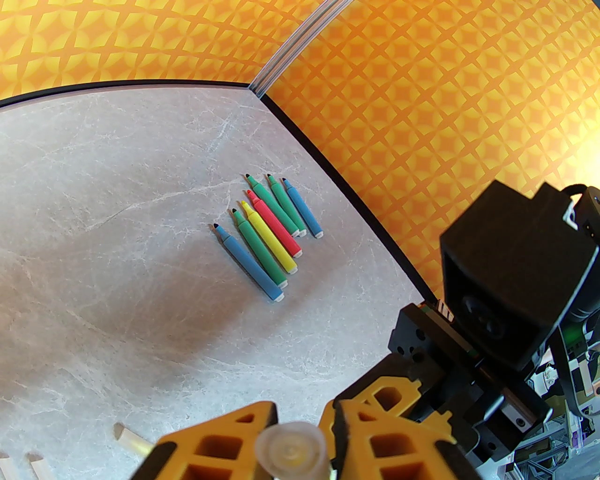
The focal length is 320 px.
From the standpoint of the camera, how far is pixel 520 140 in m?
0.516

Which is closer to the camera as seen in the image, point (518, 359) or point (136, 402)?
point (518, 359)

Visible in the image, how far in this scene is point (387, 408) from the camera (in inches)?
4.93

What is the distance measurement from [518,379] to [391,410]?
6.8 centimetres

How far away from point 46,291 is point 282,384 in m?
0.259

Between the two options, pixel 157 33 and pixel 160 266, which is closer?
pixel 160 266

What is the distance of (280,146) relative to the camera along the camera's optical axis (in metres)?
0.613

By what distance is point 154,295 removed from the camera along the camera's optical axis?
0.923ft

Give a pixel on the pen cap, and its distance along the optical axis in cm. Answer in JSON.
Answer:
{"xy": [290, 450], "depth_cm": 6.0}

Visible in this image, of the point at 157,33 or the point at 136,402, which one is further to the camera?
the point at 157,33

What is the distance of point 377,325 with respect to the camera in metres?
0.496

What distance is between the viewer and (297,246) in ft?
1.457

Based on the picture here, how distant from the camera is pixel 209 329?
0.303 meters

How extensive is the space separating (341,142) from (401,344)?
2.122ft

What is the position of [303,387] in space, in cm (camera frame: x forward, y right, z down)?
(33.7, 0.6, 15.4)

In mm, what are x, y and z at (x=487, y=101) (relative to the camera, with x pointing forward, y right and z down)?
(523, 407, -326)

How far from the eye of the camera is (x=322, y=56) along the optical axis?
2.150ft

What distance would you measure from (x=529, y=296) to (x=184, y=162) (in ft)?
1.412
